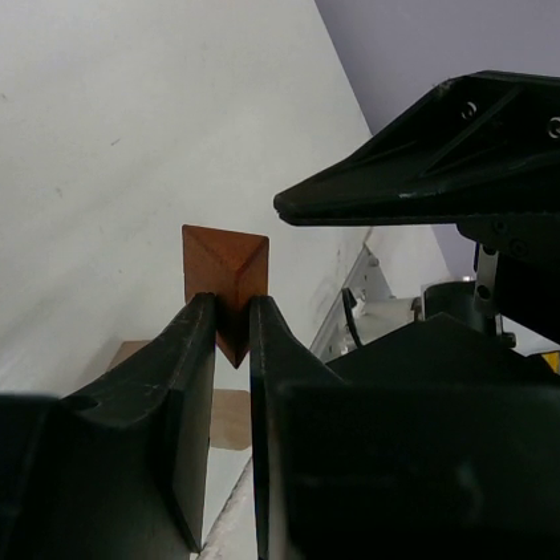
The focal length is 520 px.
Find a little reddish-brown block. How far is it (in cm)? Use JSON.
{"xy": [226, 264], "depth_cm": 14.3}
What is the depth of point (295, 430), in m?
0.04
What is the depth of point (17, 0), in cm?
33.6
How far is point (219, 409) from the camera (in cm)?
28.1
